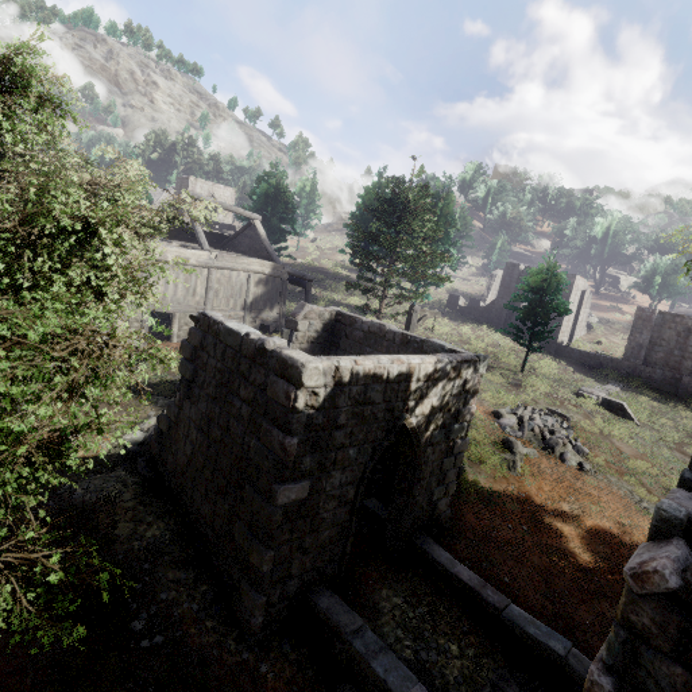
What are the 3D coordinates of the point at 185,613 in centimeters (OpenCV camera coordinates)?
(-292, 482, 819)

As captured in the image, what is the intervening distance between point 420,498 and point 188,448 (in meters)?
5.59

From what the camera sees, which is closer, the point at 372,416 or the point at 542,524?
the point at 372,416

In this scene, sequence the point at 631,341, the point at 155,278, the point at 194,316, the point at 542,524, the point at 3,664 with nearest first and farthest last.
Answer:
the point at 3,664 < the point at 194,316 < the point at 542,524 < the point at 155,278 < the point at 631,341

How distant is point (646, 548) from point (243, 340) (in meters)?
6.66

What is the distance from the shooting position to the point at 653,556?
376 cm

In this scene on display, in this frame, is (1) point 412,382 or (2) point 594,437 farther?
(2) point 594,437

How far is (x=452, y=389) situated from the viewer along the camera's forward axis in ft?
34.0

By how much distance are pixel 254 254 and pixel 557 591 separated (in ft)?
78.4

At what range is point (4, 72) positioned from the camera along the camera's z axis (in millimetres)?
4266

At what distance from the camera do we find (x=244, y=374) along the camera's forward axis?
27.2 feet

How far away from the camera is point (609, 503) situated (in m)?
15.3

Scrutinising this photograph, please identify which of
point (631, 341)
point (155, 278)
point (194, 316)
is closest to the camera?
point (194, 316)

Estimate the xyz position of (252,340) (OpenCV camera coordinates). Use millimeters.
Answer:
(-1753, -115, 8103)

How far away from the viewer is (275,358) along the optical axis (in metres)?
7.54

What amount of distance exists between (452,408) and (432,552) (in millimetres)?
3361

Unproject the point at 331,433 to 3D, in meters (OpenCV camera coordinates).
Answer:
(-0.28, 1.57, 7.92)

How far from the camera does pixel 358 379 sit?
801 centimetres

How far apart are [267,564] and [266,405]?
270 centimetres

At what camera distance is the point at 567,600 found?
11005mm

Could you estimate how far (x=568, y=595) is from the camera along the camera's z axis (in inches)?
442

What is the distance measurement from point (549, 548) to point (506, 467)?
3549mm

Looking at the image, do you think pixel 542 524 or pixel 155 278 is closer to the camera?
pixel 542 524
